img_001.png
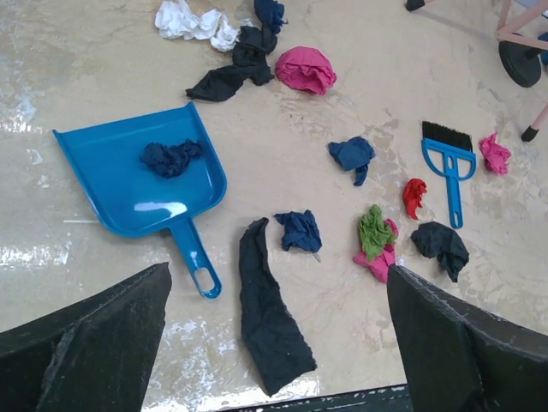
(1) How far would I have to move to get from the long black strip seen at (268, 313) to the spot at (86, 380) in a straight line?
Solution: roughly 26.8 centimetres
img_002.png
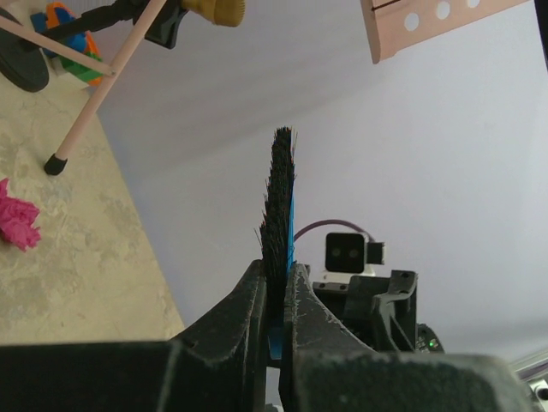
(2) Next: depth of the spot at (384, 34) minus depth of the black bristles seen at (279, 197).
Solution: roughly 25.7 centimetres
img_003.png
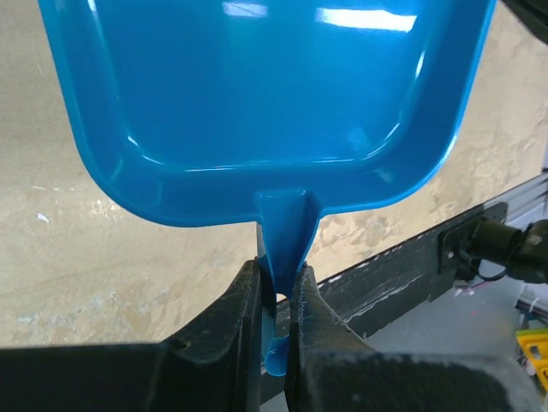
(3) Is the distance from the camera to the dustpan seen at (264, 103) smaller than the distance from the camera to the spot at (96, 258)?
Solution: yes
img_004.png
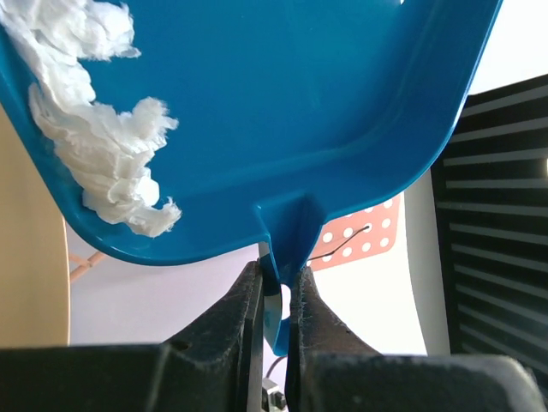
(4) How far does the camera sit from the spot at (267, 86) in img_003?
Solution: roughly 12.1 centimetres
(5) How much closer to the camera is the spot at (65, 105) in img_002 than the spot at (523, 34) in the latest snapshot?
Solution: 10.4 centimetres
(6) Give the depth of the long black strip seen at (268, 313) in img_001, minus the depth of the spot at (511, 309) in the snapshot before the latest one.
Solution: -43.2 centimetres
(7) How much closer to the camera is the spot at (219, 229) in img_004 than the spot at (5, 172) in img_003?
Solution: 11.3 centimetres
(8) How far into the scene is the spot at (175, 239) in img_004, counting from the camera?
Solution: roughly 10.6 centimetres
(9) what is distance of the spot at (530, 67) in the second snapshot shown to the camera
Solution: roughly 73.5 centimetres
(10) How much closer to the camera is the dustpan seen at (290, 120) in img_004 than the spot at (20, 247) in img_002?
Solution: 24.7 centimetres
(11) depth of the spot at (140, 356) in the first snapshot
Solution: roughly 12.1 centimetres
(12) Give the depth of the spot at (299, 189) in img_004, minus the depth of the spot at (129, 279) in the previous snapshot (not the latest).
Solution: -16.1 centimetres
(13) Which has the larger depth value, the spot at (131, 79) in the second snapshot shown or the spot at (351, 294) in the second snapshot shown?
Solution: the spot at (131, 79) in the second snapshot shown
